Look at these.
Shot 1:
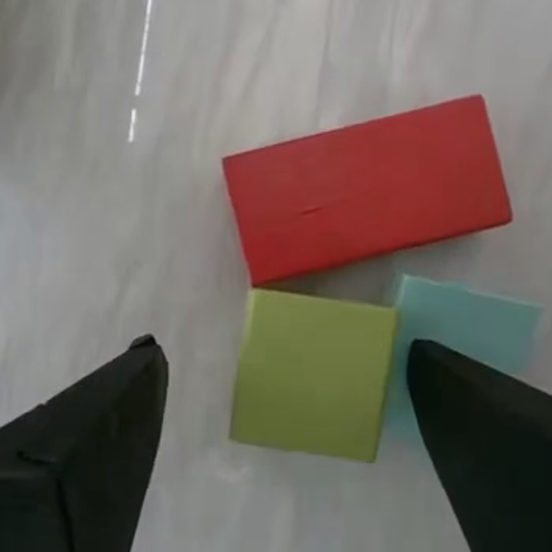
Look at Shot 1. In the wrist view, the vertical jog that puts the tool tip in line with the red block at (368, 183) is 1.4 inches up.
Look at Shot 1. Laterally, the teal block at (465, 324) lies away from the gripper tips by 1.5 inches to the right.
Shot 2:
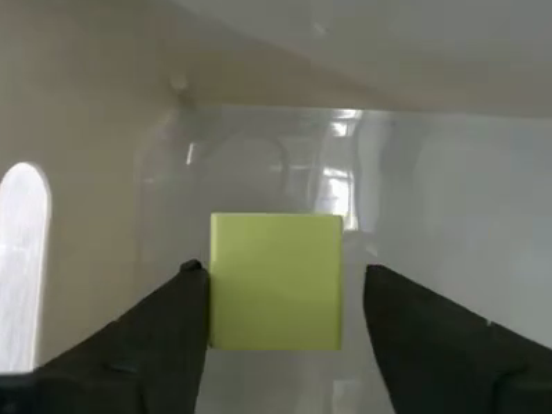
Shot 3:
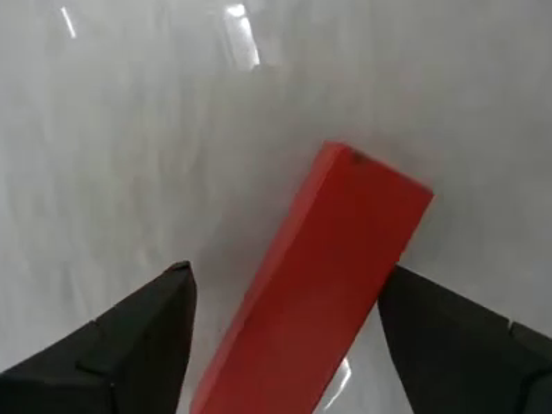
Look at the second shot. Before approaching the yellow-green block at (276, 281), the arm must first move 0.1 inches to the left and 0.2 inches up.
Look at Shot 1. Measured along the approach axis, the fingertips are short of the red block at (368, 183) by 0.7 inches.
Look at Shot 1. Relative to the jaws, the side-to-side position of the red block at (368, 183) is 0.7 inches to the right.
